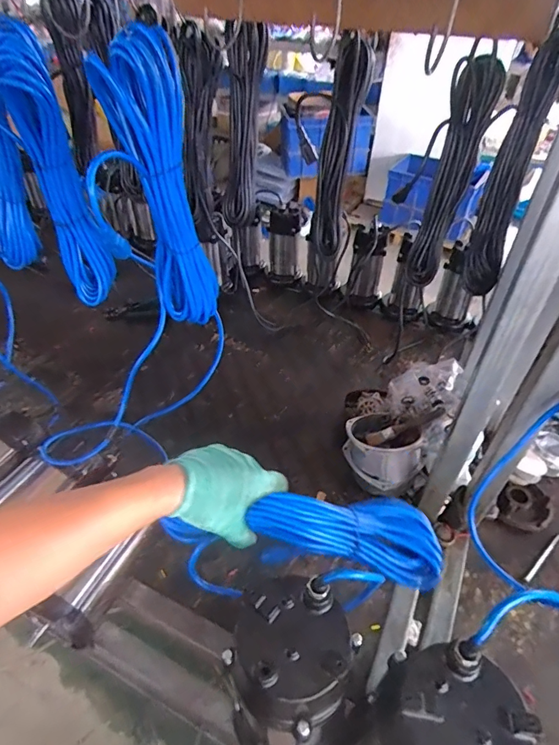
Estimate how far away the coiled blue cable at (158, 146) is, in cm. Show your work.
Edges: (119, 32), (215, 314)
Actual size ≈ 39.7 cm
Size in pixels = √((215 - 119)² + (314 - 32)²) = 298 px
Focal length ≈ 440 px
Distance from the camera = focal length × actual size / size in pixels = 440 × 39.7 / 298 = 58.6 cm
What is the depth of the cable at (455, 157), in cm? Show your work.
Edges: (486, 53), (420, 286)
Actual size ≈ 39.5 cm
Size in pixels = √((486 - 420)² + (286 - 53)²) = 242 px
Distance from the camera = focal length × actual size / size in pixels = 440 × 39.5 / 242 = 71.8 cm
